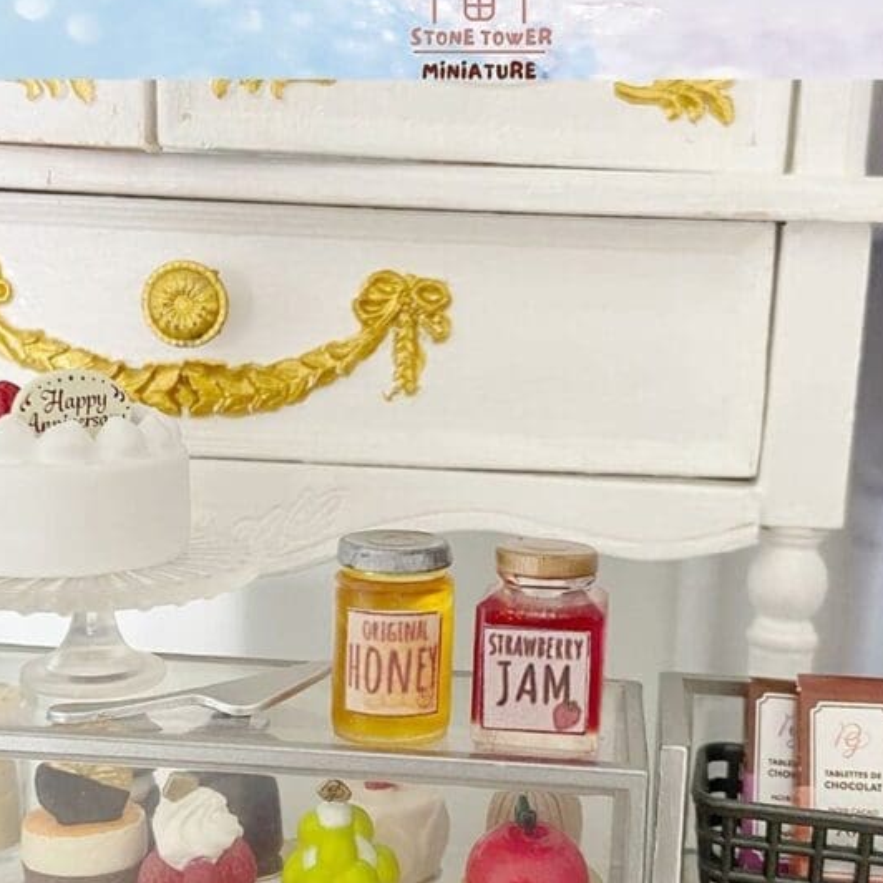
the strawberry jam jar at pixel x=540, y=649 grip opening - 12 mm.
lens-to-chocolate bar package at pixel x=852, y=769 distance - 218 mm.
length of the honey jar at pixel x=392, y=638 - 20 mm.
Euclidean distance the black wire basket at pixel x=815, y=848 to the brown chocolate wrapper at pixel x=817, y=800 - 6 mm.
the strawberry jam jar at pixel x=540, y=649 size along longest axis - 20 mm.
